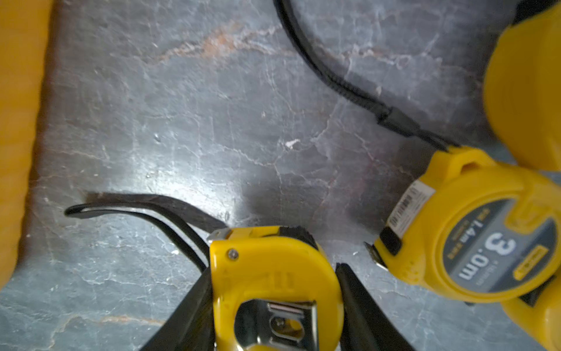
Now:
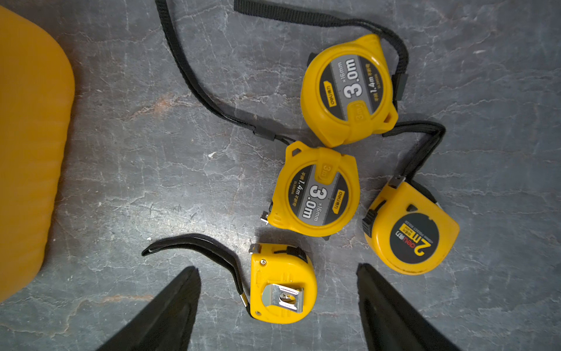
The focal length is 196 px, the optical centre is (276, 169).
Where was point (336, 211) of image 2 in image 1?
[518, 277]
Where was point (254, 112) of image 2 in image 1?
[379, 82]
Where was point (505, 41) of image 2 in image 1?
out of view
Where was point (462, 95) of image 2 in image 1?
out of view
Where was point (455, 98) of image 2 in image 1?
out of view
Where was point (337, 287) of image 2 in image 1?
[428, 341]
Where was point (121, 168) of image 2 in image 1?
[138, 143]
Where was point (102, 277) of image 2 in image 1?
[102, 292]
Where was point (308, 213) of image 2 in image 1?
[470, 273]
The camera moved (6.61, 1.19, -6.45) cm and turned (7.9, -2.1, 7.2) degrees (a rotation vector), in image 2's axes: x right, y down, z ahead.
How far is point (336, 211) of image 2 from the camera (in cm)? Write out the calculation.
Match in image 1: (518, 277)
Lens distortion: small, but non-square pixels can throw off triangulation
Depth by eye ≈ 13.5 cm
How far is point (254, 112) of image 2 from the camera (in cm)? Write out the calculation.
Match in image 1: (379, 82)
Lens distortion: small, but non-square pixels can throw off triangulation
Depth by eye ≈ 16.1 cm
